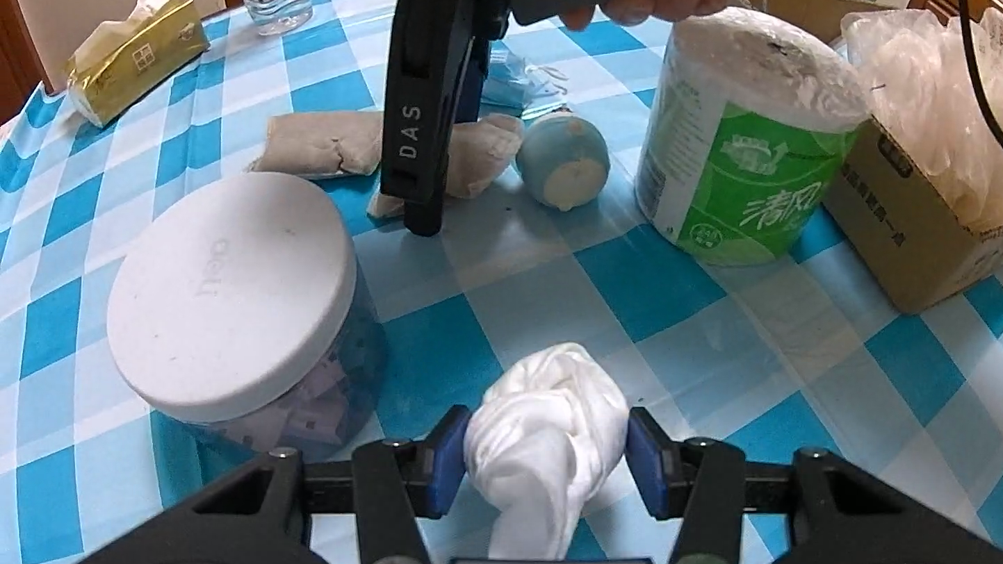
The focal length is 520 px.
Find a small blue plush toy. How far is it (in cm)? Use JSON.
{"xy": [561, 162], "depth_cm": 23.1}
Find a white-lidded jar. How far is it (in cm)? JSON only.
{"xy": [245, 328], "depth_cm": 13.4}
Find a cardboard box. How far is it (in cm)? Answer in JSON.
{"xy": [901, 228], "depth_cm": 22.0}
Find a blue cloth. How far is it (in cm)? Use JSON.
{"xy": [967, 403], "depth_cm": 20.7}
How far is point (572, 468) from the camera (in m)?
0.118
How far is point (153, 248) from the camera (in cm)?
14.7
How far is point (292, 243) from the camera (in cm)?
15.3
